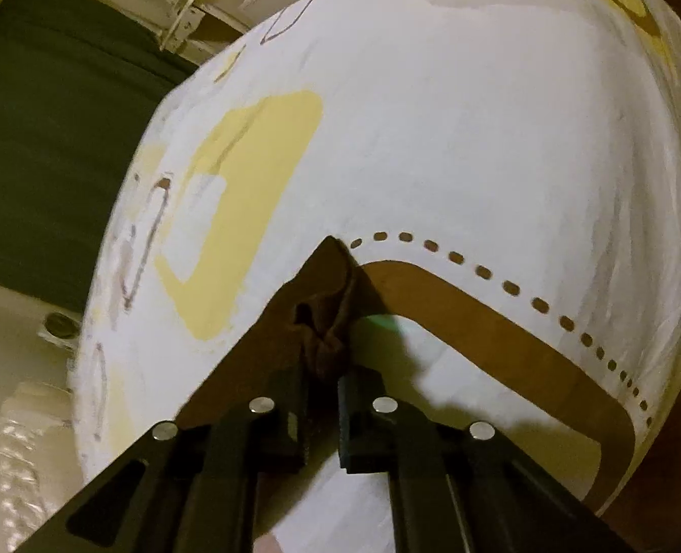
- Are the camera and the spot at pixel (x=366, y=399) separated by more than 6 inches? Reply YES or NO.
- NO
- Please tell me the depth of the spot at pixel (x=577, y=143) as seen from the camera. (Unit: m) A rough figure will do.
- It's 0.08 meters away.
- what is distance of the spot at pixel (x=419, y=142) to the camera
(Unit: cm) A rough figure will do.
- Looks like 12 centimeters.
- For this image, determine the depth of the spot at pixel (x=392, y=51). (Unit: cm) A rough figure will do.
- 15 centimeters, roughly.
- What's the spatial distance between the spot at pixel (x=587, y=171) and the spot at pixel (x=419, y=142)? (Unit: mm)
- It's about 73 millimeters.
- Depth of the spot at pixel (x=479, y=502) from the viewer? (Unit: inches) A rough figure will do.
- I'd say 2 inches.
